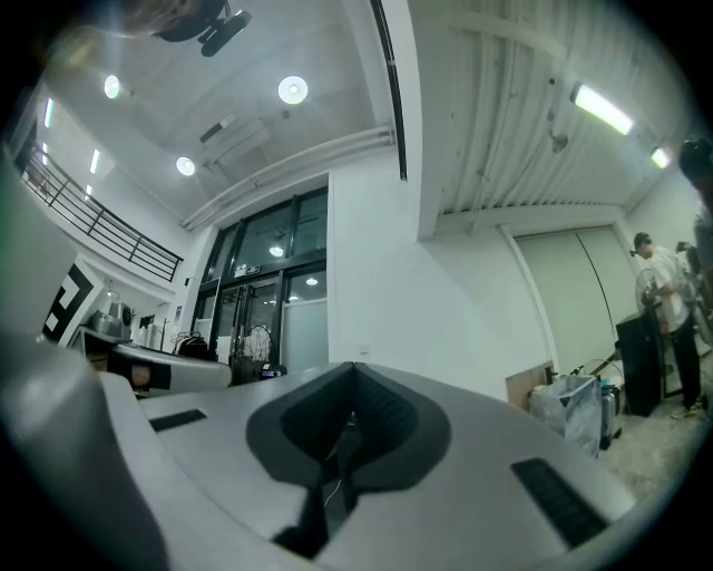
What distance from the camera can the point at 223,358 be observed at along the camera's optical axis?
7.632ft

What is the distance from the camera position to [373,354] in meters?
1.55

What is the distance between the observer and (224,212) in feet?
12.27

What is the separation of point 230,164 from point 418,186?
4.42 metres

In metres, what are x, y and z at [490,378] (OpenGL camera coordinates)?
(1.228, -0.889, -1.158)

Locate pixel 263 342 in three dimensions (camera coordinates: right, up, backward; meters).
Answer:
(-1.408, -0.940, -2.281)

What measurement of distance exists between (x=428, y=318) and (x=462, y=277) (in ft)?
1.93

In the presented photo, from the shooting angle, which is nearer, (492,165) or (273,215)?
(492,165)

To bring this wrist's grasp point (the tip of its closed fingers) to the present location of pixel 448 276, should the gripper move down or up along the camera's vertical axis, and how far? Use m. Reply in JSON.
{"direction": "up", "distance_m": 0.108}

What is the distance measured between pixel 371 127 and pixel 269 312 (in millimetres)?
4050

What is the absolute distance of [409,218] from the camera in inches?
79.63

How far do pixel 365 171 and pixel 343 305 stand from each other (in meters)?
2.47

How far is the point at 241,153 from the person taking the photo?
2.83 meters

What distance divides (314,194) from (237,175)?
219.2 centimetres

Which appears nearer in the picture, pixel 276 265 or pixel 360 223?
pixel 360 223

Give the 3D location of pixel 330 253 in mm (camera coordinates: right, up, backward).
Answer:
(-338, 361, -2169)

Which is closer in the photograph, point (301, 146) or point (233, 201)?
point (301, 146)

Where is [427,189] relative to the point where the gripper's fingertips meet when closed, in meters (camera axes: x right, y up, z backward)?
(0.621, 0.849, -1.172)

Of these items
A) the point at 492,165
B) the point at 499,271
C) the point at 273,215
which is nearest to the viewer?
the point at 492,165

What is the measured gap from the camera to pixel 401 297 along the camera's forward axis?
5.572 ft

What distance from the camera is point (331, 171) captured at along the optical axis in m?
3.05

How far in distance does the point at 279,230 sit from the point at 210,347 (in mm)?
2709

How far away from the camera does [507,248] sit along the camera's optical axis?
1565 millimetres

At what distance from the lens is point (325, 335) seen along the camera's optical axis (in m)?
2.10

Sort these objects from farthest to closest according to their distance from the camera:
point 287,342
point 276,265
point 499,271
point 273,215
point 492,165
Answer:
point 273,215
point 276,265
point 287,342
point 499,271
point 492,165

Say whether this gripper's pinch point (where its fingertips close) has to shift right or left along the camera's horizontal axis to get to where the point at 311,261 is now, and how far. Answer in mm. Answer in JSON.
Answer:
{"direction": "left", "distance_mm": 680}

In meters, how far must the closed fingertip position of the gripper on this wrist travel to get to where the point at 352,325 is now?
1.67
